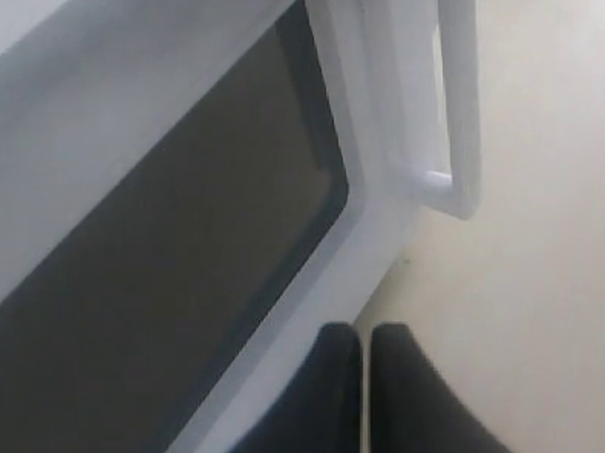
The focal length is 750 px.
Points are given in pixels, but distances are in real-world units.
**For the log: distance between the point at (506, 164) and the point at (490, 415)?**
6.5 inches.

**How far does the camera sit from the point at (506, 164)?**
18.0 inches.

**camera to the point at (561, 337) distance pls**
14.9 inches.

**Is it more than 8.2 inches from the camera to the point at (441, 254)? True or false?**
True.

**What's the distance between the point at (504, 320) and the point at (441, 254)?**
2.2 inches.

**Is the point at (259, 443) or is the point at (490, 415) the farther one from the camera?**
The point at (490, 415).

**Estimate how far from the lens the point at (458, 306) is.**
15.9 inches.

